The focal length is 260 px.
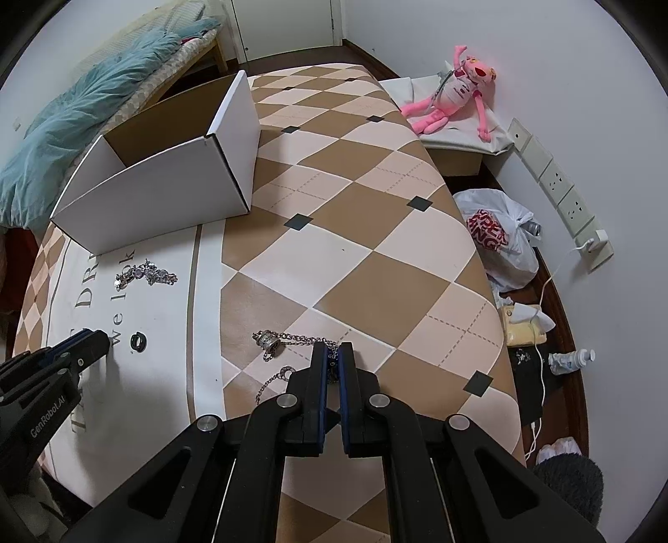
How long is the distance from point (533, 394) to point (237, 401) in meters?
0.67

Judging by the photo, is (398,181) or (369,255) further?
(398,181)

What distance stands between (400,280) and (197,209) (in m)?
0.14

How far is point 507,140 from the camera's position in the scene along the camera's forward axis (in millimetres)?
511

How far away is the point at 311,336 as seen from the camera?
13.4 cm

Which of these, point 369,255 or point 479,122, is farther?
point 479,122

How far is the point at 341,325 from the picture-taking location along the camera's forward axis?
135 mm

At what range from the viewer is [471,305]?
0.437 feet

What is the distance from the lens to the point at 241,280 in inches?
5.92

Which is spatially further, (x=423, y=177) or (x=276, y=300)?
(x=423, y=177)

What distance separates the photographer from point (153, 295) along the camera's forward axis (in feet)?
0.49

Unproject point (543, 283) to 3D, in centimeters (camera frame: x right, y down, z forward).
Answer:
(57.8, -0.1, 52.9)

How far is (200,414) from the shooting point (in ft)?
0.39

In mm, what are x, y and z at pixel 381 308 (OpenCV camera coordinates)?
(27, 13, 138)

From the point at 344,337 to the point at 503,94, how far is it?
79.7cm

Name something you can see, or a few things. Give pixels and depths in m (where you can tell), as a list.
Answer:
- checkered cloth (355, 233): 0.158 m
- pink plush toy (455, 91): 0.529 m
- silver chain necklace (292, 341)
- plastic bag (497, 238): 0.460 m

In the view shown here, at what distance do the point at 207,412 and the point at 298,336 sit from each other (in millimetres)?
69

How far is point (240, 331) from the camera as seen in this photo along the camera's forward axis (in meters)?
0.14
